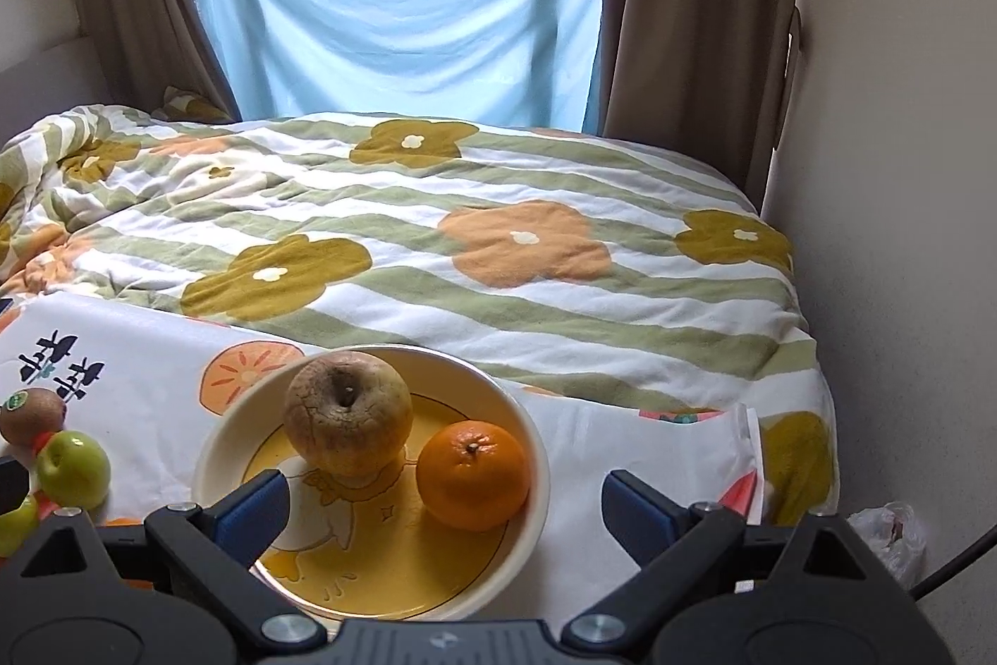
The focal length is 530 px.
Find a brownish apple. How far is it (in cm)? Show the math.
Location: (346, 416)
Endpoints: (286, 397), (410, 428)
Size in pixels = sqrt((410 - 286)^2 + (428 - 397)^2) = 128 px
Real size: about 7.0 cm
Depth = focal length * real size / size in pixels = 530 * 7.0 / 128 = 29.0 cm
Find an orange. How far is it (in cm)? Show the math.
Location: (471, 470)
Endpoints: (416, 469), (529, 481)
Size in pixels = sqrt((529 - 416)^2 + (481 - 469)^2) = 114 px
Real size: about 5.9 cm
Depth = focal length * real size / size in pixels = 530 * 5.9 / 114 = 27.4 cm
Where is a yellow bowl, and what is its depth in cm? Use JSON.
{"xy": [365, 553], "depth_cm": 26.9}
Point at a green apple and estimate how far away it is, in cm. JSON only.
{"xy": [72, 467], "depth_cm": 26.1}
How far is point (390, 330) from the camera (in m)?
0.673
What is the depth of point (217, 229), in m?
0.920
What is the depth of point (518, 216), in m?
0.891
